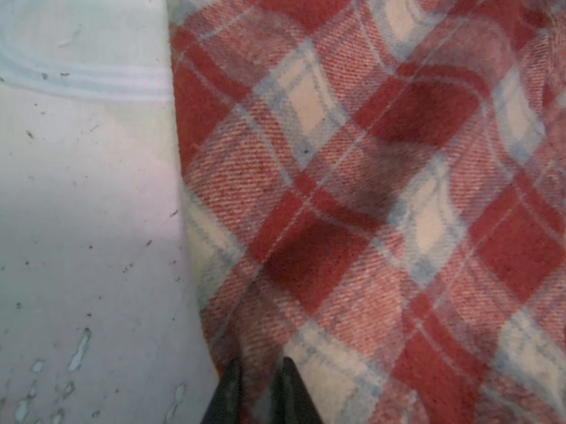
the plaid skirt near <388, 219> horizontal side vs hand: Right.
required vertical end effector shift to the plaid skirt near <388, 219>, wrist frame: 0.046 m up.
